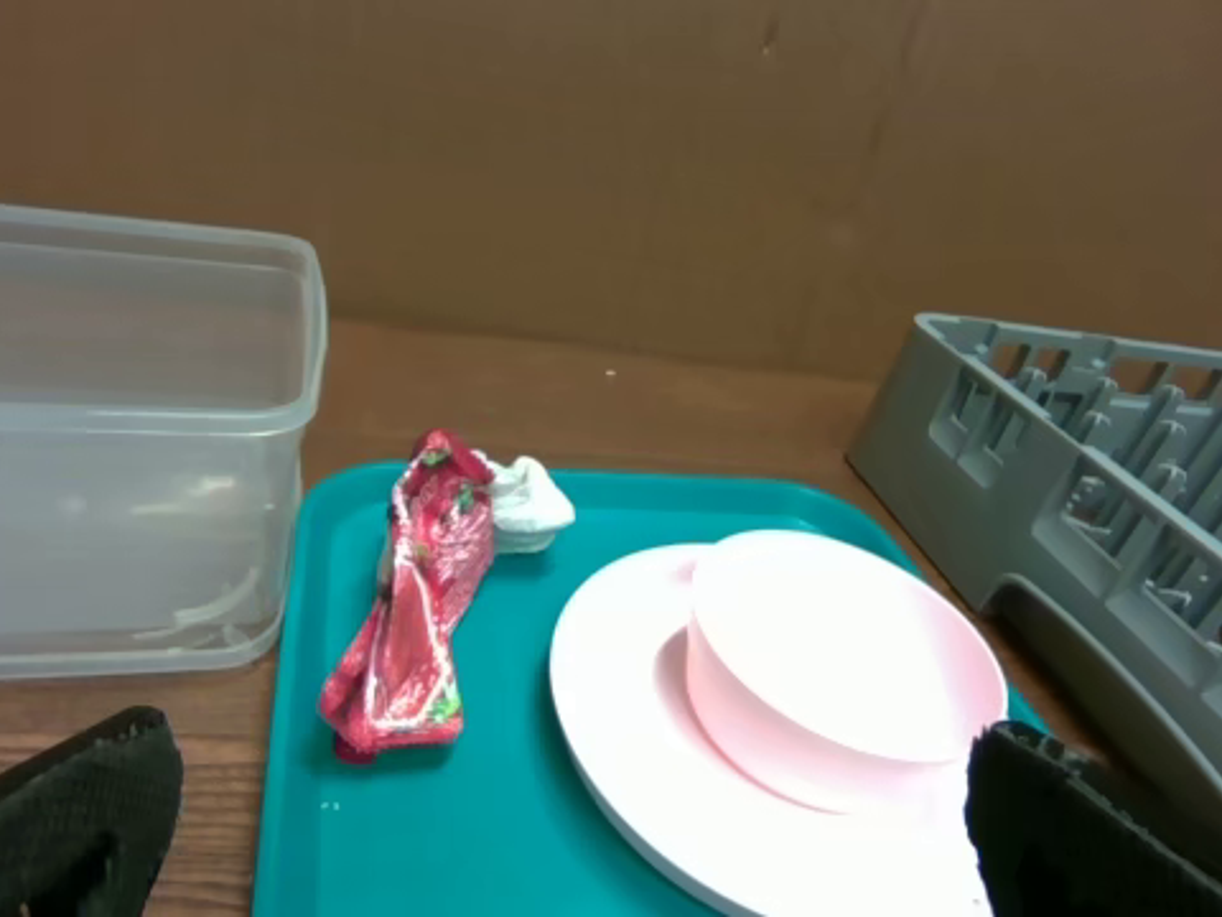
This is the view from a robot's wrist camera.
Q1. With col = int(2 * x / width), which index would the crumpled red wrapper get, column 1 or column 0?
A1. column 0

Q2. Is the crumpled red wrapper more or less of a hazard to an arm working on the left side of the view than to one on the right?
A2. more

